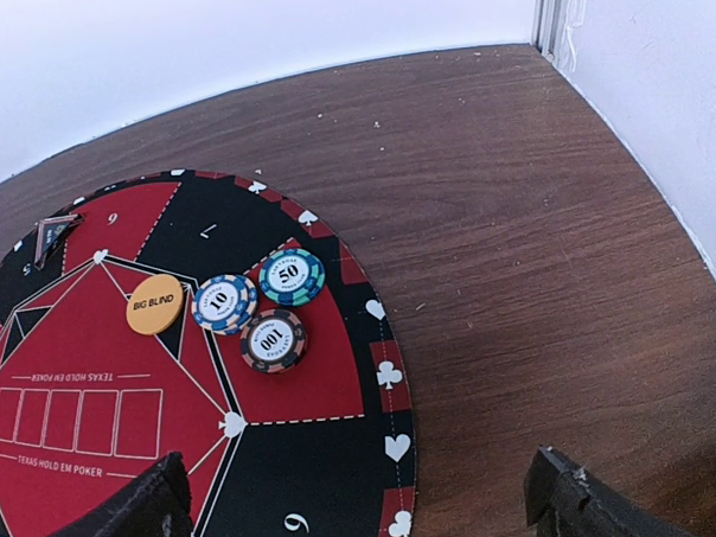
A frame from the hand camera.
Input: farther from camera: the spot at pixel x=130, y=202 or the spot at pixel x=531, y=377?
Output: The spot at pixel x=130, y=202.
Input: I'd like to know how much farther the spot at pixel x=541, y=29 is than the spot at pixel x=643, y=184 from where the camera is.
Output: 14.4cm.
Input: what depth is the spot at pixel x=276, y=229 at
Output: 28.8cm.
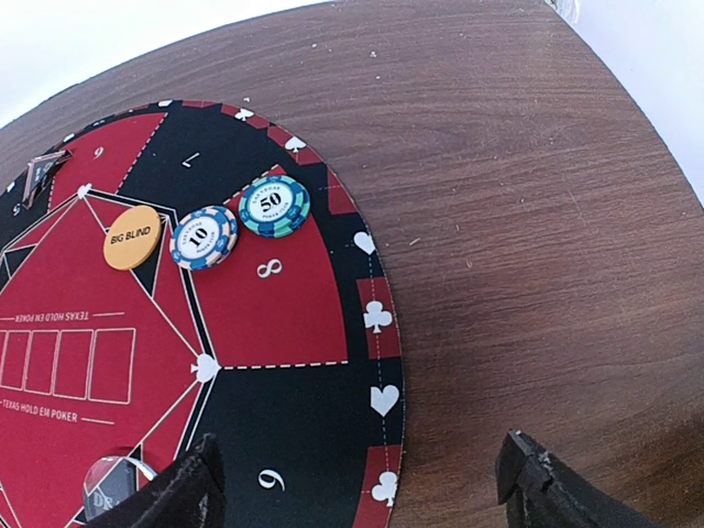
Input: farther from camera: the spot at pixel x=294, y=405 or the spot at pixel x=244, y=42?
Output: The spot at pixel x=244, y=42.
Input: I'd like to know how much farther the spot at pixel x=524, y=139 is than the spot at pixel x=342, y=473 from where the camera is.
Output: 7.6cm.
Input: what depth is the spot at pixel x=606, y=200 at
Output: 20.1cm.
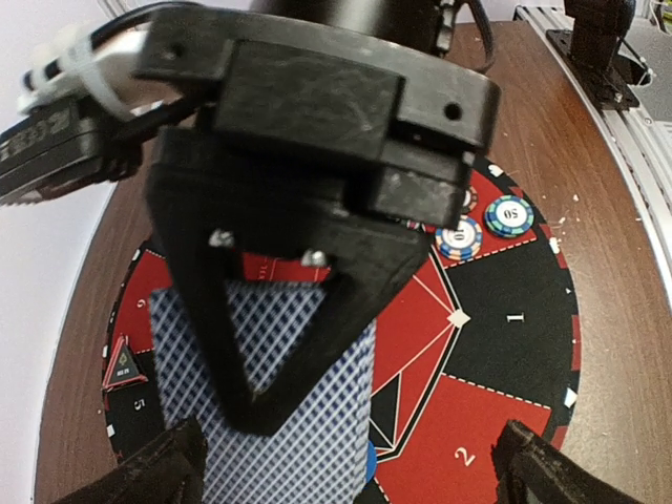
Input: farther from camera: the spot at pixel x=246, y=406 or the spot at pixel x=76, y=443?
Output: The spot at pixel x=76, y=443.
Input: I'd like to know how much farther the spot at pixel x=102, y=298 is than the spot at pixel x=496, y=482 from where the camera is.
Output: 18.7cm.
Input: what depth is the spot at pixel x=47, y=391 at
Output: 34.1cm.
